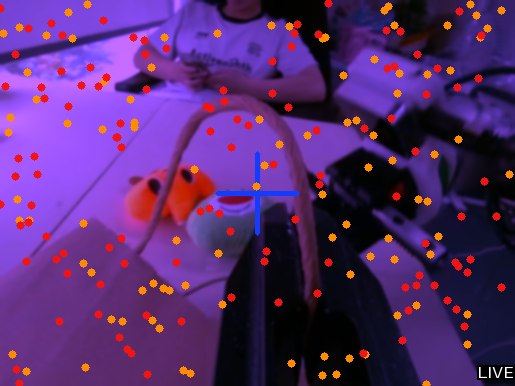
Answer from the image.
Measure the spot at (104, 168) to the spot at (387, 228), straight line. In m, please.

The spot at (387, 228) lies at a distance from the spot at (104, 168) of about 0.385 m.

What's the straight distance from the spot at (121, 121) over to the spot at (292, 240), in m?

The real-world distance between the spot at (121, 121) and the spot at (292, 240) is approximately 0.564 m.

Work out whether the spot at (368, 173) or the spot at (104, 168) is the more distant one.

Ranking the spot at (368, 173) and the spot at (104, 168) by depth, the farther comes out as the spot at (104, 168).

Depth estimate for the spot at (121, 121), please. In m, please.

Measured from the camera, the spot at (121, 121) is 0.558 m away.

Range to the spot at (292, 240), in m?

The spot at (292, 240) sits 0.070 m from the camera.

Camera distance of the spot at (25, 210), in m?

The depth of the spot at (25, 210) is 0.349 m.

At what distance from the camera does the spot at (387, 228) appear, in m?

The distance between the lens and the spot at (387, 228) is 0.179 m.

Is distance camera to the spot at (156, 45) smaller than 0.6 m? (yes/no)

no

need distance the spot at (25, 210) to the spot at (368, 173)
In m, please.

The straight-line distance between the spot at (25, 210) and the spot at (368, 173) is 0.362 m.

